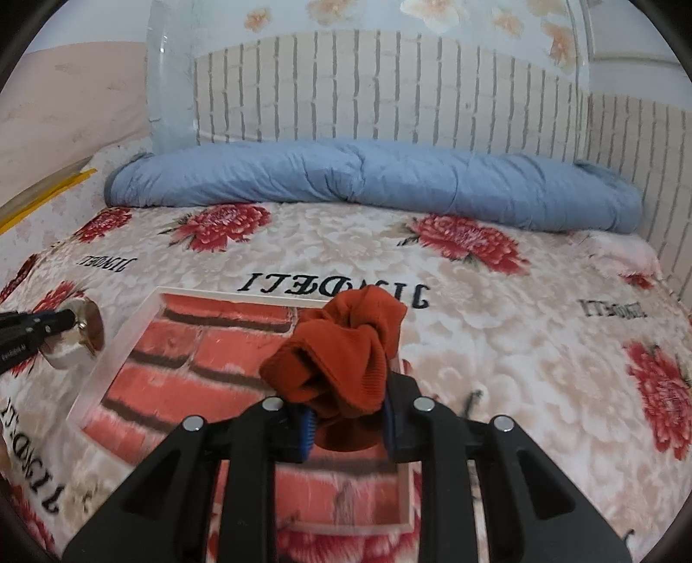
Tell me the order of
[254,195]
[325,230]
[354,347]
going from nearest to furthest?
[354,347] < [325,230] < [254,195]

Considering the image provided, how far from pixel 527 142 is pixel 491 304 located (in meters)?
0.97

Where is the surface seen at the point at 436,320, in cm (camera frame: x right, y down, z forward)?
(11.8, 4.8, 33.6)

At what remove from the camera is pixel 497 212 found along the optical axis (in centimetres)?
59.8

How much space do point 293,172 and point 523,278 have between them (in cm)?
58.7

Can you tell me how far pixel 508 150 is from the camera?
0.87 meters

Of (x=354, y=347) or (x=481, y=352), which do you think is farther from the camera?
(x=481, y=352)

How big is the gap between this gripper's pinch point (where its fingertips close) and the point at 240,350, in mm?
198

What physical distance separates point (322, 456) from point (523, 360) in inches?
10.04

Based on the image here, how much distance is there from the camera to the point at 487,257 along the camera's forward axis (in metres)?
0.47

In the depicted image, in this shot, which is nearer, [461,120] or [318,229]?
[318,229]

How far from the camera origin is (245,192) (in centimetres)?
66.3

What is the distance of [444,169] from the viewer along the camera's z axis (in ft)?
2.07

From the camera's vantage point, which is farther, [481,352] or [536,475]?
[481,352]

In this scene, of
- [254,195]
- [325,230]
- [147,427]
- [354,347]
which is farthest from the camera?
[254,195]

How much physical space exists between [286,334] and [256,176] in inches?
20.49

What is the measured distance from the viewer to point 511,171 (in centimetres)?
61.1

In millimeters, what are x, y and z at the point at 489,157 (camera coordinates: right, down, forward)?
(439, -389, 669)

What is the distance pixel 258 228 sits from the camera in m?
0.55

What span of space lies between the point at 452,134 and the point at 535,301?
2.698 ft

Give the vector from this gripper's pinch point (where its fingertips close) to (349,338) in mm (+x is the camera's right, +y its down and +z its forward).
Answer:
(0, -19, -45)

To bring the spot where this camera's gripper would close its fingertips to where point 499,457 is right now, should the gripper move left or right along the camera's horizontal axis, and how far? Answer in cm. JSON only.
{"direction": "right", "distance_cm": 3.7}

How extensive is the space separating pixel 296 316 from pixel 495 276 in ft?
1.11

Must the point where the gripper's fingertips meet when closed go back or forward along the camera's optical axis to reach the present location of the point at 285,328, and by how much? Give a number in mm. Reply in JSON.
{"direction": "forward", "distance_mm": 184}

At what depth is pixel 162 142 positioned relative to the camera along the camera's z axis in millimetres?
934

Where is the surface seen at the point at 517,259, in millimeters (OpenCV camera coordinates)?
(358, -51, 474)

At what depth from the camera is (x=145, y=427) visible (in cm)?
17.8
